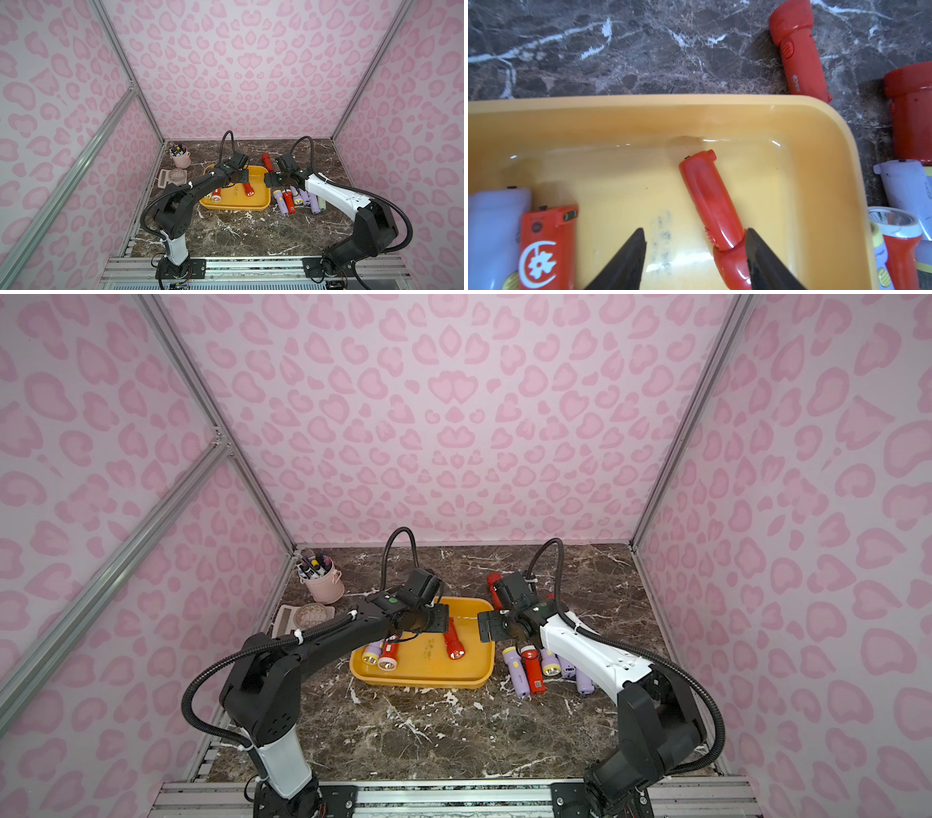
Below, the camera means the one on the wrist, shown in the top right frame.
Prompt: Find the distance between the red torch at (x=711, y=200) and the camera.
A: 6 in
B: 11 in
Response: A

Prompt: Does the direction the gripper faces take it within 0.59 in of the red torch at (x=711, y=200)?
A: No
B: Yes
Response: A

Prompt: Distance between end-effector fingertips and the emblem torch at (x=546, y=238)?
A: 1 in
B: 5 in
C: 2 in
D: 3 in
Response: B

